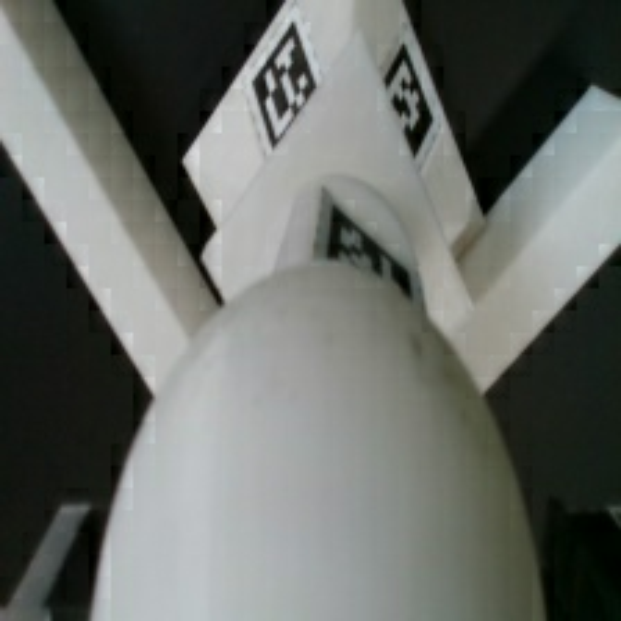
Please tell me the depth of point 117,231 as seen from the camera. Use cm.
Answer: 14.9 centimeters or so.
Please compare point 109,148 and point 428,209 and say which is nearer to the camera.
Answer: Point 428,209 is closest.
From this vantage point, how far off is point 109,87 (cm)?
Answer: I'd say 17.0 centimeters.
How far off is point 231,101 from point 34,112 (cm)?
Answer: My estimate is 6.3 centimeters.
